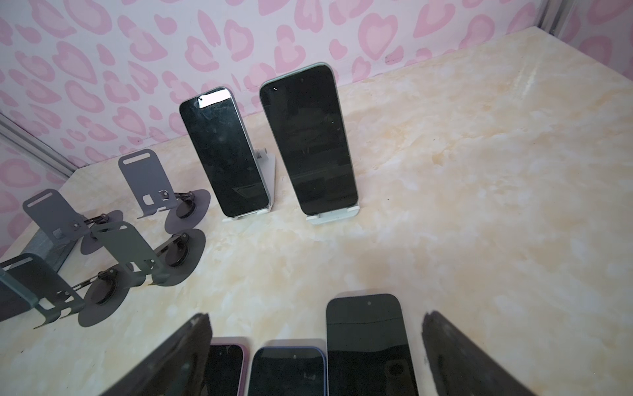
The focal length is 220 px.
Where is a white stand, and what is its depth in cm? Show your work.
Position in the image: (348, 212)
Edge pixels: (308, 221), (359, 209)
Apparent size = √((359 − 308)² + (221 − 209)²) = 52 px
True size ≈ 6.4 cm
Depth = focal length × true size / apparent size = 220 × 6.4 / 52 = 27.1 cm
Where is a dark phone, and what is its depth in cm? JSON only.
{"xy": [209, 113], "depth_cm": 26.6}
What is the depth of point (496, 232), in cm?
22.1
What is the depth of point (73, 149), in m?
0.621
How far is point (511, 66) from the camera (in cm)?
35.0
